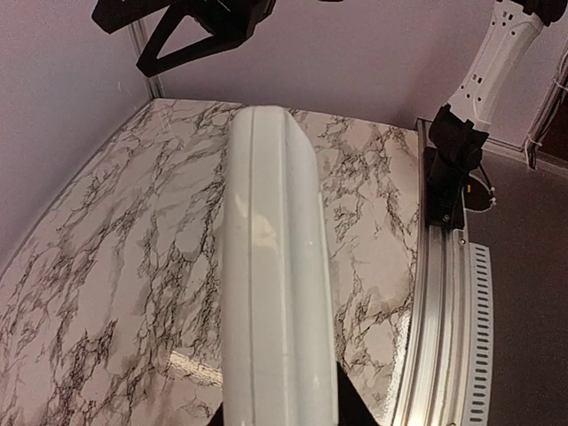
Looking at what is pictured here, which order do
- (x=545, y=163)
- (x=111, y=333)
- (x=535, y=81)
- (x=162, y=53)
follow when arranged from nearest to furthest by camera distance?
(x=111, y=333), (x=535, y=81), (x=545, y=163), (x=162, y=53)

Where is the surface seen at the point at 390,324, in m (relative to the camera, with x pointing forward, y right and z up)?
(0.351, 0.128, -0.134)

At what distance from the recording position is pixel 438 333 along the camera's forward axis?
33.7 centimetres

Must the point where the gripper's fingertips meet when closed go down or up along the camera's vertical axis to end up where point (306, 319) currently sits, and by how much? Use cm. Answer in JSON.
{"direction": "up", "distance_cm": 3.5}

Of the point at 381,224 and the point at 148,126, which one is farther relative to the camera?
the point at 148,126

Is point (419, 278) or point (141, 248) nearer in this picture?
point (419, 278)

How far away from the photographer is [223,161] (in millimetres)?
556

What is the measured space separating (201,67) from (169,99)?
0.126 meters

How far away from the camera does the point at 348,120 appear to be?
63.5 centimetres

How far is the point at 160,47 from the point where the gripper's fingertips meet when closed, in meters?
0.223

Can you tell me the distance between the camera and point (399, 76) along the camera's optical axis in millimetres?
580

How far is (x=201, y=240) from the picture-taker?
17.49 inches

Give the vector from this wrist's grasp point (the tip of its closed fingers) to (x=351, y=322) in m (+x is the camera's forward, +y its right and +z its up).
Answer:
(0.264, 0.076, -0.077)

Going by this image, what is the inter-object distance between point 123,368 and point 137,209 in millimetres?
277

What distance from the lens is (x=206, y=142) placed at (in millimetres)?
599

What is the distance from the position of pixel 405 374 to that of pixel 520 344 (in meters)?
0.186

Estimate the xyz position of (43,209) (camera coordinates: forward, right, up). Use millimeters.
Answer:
(504, -537, 22)

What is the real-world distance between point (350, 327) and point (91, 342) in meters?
0.358

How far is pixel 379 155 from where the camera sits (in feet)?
1.815

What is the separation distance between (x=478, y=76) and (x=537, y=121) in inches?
13.79

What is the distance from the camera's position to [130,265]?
417 mm

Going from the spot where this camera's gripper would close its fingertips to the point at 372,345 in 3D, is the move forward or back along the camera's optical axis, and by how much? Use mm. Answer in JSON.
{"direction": "forward", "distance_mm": 243}

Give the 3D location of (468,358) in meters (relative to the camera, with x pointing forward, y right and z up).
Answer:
(0.309, 0.229, -0.179)

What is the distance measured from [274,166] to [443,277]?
0.405 m

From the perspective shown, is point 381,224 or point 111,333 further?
point 381,224

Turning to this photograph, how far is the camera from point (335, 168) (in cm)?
53.3

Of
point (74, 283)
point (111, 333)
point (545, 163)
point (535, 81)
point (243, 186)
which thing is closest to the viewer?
point (243, 186)
